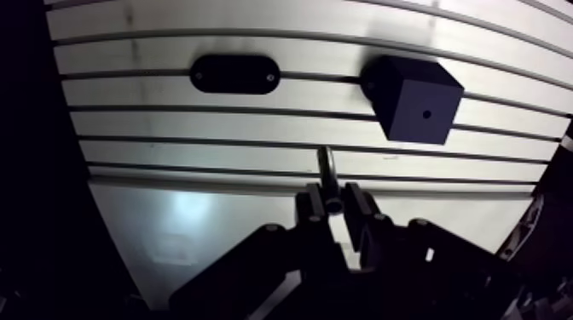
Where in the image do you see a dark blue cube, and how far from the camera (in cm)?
[417, 100], 30.8 cm

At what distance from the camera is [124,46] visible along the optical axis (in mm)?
344

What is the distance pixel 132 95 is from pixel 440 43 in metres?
0.387

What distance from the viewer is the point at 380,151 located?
44.0 cm

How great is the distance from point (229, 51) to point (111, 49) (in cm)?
14.9

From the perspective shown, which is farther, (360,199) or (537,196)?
(537,196)

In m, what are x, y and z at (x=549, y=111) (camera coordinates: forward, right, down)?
(0.385, 0.445, -0.085)

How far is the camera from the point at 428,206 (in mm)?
489

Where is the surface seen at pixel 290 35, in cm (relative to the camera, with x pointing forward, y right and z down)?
(34.6, 1.8, -14.3)

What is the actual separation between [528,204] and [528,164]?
9.8cm

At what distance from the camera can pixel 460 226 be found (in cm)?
52.2

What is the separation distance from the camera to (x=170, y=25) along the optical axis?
33.1 cm

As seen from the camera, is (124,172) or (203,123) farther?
(124,172)

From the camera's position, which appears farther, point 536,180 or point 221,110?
point 536,180

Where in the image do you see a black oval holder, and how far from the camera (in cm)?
(234, 75), 35.0 cm

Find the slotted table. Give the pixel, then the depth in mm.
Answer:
(255, 128), 417 mm

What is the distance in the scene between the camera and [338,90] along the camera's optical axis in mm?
382

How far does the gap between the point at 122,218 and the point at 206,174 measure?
187 millimetres

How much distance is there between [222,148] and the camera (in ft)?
1.440

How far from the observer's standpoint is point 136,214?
507 millimetres
